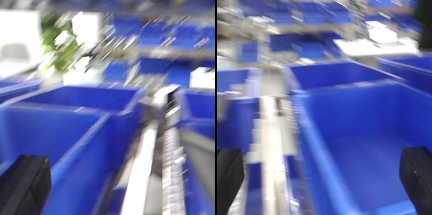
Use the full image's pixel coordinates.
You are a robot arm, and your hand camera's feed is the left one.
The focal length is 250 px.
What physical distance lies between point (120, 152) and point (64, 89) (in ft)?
1.379

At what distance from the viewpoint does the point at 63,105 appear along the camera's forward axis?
3.239ft

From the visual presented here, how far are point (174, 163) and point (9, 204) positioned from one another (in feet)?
2.110

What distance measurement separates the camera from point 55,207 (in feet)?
1.235

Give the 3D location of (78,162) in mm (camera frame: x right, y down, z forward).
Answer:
(-50, 95, 442)

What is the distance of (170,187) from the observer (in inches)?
22.97

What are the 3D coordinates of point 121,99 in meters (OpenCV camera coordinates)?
(0.055, -0.031, 0.979)

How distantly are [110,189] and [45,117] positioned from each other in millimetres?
241

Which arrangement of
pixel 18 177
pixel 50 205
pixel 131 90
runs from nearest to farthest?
1. pixel 18 177
2. pixel 50 205
3. pixel 131 90

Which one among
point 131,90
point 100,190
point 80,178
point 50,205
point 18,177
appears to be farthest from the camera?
point 131,90

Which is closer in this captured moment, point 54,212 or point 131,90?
point 54,212

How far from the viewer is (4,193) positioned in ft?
0.304

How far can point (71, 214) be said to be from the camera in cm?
43.0

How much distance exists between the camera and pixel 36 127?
672 millimetres

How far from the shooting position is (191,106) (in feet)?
3.115

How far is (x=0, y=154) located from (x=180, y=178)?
1.537 ft

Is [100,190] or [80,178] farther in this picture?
[100,190]

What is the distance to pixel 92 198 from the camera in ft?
1.745

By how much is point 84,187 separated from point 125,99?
0.531 m

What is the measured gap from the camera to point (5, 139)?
2.219ft

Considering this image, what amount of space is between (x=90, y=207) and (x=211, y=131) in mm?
349

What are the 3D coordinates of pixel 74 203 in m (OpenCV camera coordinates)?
(-0.055, 0.165, 0.442)

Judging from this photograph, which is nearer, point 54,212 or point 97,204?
point 54,212
